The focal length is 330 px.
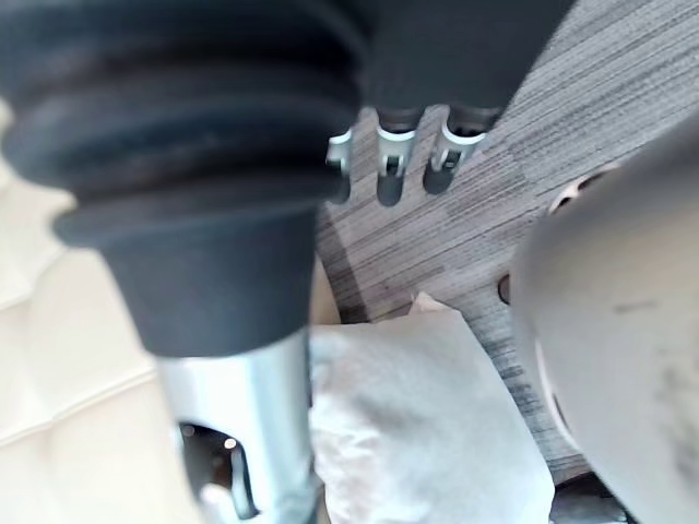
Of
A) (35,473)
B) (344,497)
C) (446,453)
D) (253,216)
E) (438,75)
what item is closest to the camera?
(253,216)

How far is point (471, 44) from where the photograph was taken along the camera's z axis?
0.216ft

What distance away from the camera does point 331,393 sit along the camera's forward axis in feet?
0.981

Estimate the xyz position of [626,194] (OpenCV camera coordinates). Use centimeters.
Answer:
(6.1, -1.7, 7.0)

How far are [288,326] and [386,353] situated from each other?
1.056 ft

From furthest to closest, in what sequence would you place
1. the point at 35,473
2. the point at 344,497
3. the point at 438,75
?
the point at 35,473 → the point at 344,497 → the point at 438,75

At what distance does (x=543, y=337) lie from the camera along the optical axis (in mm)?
91

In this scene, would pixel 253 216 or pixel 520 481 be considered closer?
pixel 253 216

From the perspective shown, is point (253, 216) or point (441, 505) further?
point (441, 505)

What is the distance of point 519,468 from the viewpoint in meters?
0.401

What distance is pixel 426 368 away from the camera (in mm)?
388

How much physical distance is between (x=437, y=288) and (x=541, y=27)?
51.1 centimetres

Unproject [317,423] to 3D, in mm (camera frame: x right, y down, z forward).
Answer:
(-19, 128, 282)

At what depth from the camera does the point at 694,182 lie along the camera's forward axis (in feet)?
0.197

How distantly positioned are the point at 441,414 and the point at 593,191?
0.327 meters

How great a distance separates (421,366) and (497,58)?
355 mm

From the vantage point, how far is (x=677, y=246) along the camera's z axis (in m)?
0.058

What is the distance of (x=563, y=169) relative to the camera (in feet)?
1.577

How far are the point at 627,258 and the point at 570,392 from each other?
38mm

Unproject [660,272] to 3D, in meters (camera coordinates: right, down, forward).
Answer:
(0.058, 0.000, 0.058)

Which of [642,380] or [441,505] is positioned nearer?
[642,380]

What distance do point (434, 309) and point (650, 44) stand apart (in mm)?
477

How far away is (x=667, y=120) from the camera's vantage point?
427mm
